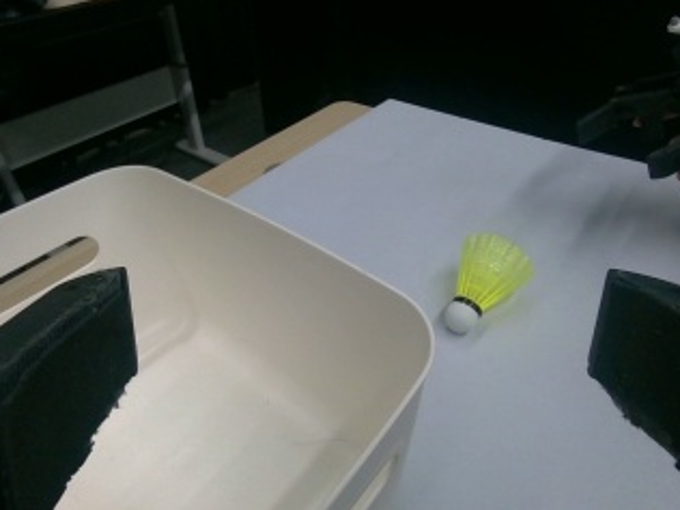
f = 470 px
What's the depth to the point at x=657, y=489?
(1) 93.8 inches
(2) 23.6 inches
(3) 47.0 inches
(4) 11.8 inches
(4) 11.8 inches
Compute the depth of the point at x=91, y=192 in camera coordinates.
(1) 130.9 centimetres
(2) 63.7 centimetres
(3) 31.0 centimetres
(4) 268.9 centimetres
(3) 31.0 centimetres
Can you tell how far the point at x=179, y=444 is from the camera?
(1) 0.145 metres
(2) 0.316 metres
(2) 0.316 metres
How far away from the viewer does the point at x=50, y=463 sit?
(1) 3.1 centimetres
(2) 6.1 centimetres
(2) 6.1 centimetres
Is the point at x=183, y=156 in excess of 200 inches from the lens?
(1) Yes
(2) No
(2) No
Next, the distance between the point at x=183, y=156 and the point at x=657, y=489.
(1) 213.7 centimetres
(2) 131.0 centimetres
(1) 213.7 centimetres
